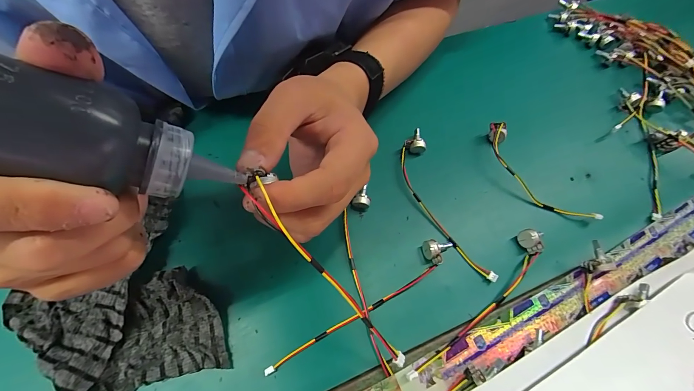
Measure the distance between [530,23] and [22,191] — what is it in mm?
545

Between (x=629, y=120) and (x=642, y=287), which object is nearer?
(x=642, y=287)

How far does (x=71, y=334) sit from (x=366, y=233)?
0.232 m

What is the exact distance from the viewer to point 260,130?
6.23 inches

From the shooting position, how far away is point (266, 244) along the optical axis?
0.904 feet

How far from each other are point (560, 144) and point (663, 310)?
7.51 inches

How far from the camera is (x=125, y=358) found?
221 mm

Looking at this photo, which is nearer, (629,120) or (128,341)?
(128,341)

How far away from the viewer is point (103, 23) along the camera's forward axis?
20.5 centimetres

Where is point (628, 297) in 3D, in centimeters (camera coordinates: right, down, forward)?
(21.9, 7.9, 24.1)

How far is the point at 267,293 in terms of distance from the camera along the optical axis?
0.831ft

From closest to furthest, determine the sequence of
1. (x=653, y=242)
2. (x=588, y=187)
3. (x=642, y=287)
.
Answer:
(x=642, y=287) → (x=653, y=242) → (x=588, y=187)

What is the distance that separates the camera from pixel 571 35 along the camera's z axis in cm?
42.3

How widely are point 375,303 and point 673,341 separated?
0.212 meters

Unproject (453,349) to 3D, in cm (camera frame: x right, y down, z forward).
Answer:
(8.1, 11.6, 23.4)

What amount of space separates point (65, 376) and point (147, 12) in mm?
247

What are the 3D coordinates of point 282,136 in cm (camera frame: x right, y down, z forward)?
(-3.4, -3.1, 16.3)

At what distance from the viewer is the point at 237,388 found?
0.224 meters

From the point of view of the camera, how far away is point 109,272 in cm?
14.4

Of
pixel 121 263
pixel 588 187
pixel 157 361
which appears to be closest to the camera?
pixel 121 263

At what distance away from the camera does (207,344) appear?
0.748ft

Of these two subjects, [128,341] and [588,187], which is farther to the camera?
[588,187]
